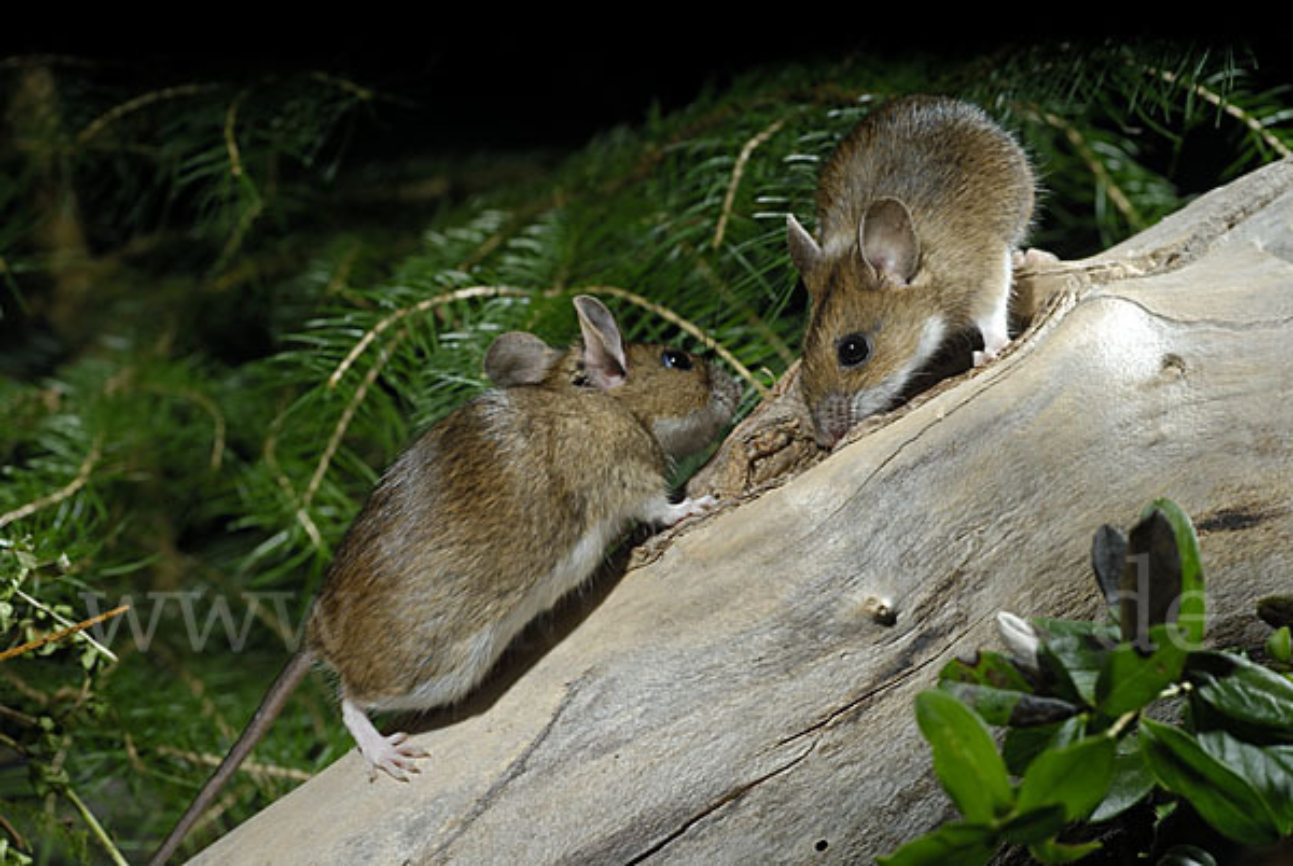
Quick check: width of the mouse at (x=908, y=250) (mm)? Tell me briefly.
A gripper closing on the mouse at (x=908, y=250) needs an opening of about 40 mm.

